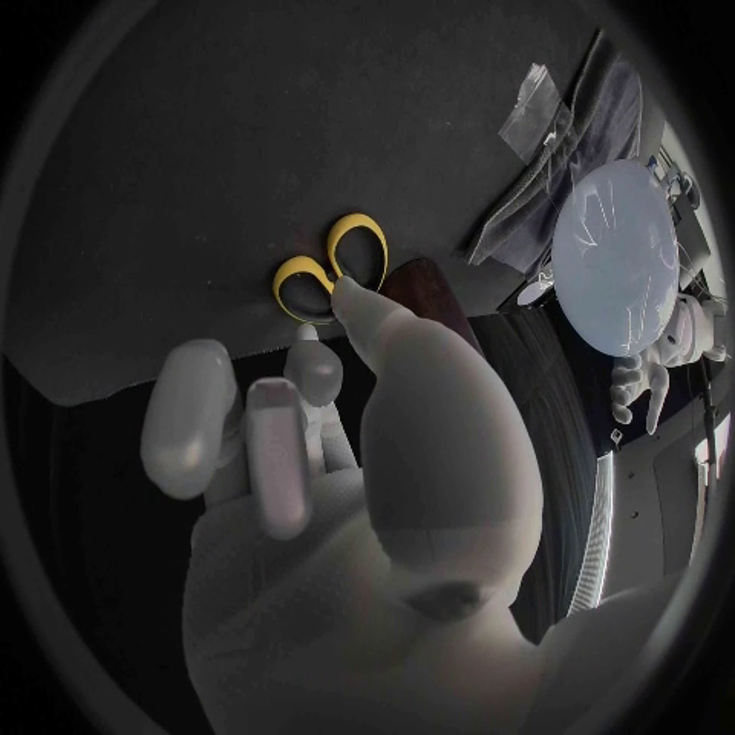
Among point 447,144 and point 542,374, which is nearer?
point 447,144

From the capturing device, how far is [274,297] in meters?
0.154

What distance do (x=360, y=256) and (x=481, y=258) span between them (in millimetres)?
139

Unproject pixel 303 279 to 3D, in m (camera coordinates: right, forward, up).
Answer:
(-0.045, 0.151, 0.054)

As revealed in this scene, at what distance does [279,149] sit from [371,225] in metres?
0.069

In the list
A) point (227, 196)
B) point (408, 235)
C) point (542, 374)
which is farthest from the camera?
point (542, 374)

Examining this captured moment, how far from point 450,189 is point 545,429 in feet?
4.511

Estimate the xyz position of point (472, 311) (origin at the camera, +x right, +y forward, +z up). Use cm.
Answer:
(22.0, 37.3, 8.7)

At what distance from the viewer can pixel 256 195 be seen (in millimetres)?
87

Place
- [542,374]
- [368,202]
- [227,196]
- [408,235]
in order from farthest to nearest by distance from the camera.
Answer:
[542,374]
[408,235]
[368,202]
[227,196]

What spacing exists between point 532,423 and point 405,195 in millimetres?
1232

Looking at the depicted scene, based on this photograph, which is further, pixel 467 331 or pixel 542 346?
pixel 542 346

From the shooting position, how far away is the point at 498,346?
3.299 ft

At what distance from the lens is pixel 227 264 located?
0.360ft

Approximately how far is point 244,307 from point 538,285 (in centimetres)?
55.1

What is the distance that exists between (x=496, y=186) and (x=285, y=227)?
17.8 centimetres

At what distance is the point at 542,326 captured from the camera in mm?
1561

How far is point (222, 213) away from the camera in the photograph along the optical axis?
85 millimetres

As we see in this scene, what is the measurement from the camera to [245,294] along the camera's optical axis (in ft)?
0.448

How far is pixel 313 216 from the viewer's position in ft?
0.373

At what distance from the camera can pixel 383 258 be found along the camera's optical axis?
156 millimetres

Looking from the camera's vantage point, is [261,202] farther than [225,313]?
No

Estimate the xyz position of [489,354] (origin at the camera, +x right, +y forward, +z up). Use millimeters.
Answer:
(644, 932, 45)
